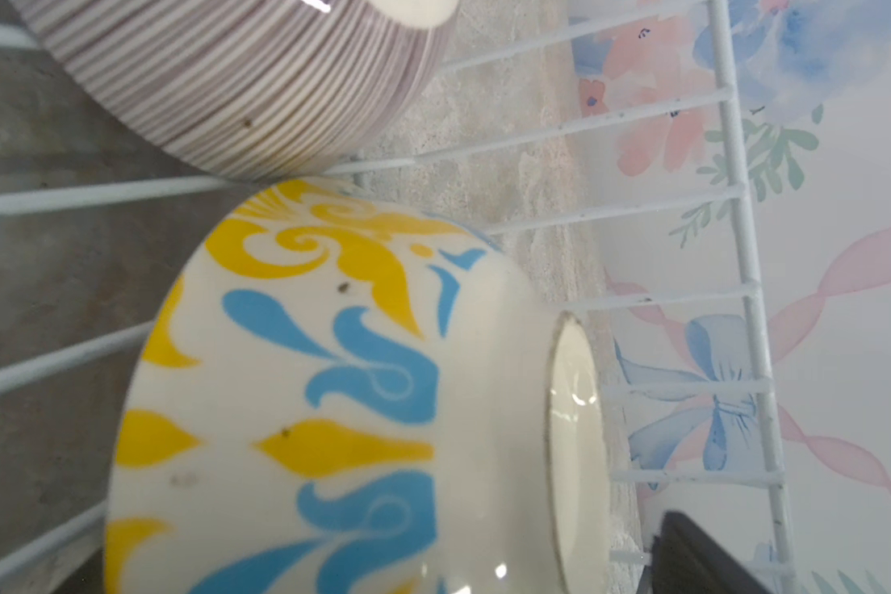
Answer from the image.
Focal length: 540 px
how much left or right till im lined up with the yellow-blue patterned bowl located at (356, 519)
[cm] Reply in plain English.
0.6 cm left, roughly.
Up or down relative to the camera picture to get the arm pointing at the yellow-blue patterned bowl? Reply in plain English.
Go up.
